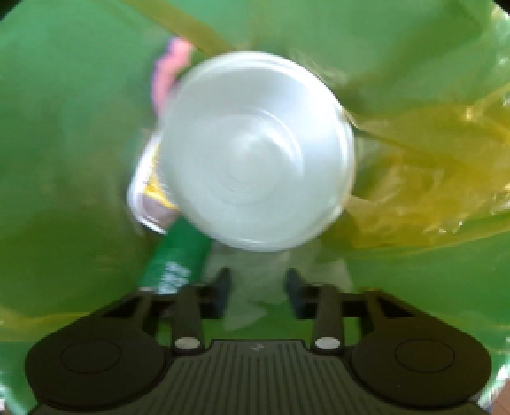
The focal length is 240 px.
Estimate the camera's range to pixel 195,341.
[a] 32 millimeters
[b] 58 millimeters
b
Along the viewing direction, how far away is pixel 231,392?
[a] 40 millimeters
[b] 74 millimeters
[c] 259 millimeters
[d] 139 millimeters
a
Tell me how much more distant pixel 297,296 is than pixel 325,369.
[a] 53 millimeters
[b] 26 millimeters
a
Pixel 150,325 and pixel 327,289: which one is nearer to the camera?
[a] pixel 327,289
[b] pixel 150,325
b
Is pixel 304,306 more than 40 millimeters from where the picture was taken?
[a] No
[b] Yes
b
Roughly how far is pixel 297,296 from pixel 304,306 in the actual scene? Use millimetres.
7 millimeters
